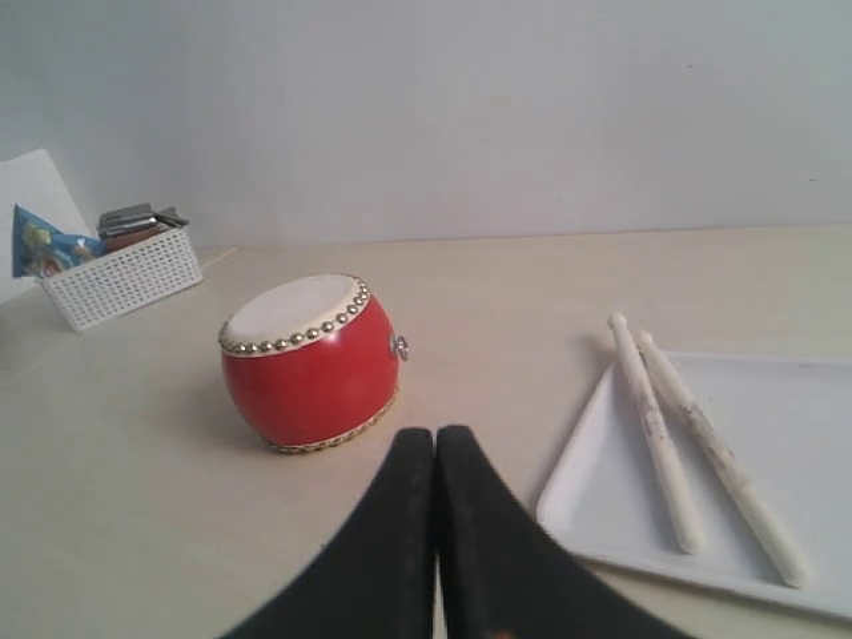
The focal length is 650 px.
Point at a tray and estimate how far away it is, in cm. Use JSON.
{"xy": [779, 412], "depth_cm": 41.6}
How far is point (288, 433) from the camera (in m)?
0.510
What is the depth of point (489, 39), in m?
0.708
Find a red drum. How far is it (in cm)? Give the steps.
Location: (312, 349)
Edges: (241, 412), (383, 312)
Size in the image = √((383 - 241)² + (412 - 312)²) = 174 px
Real size ≈ 13.6 cm
Depth = focal length × real size / size in the image = 650 × 13.6 / 174 = 50.8 cm
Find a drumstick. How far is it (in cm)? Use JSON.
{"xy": [767, 529], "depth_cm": 33.2}
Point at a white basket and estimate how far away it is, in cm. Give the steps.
Location: (157, 266)
Edges: (112, 253), (133, 309)
Size in the image = √((133 - 112)² + (309 - 253)²) = 60 px
Real size ≈ 9.1 cm
Depth = focal length × real size / size in the image = 650 × 9.1 / 60 = 98.6 cm
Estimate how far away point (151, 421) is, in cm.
64.7
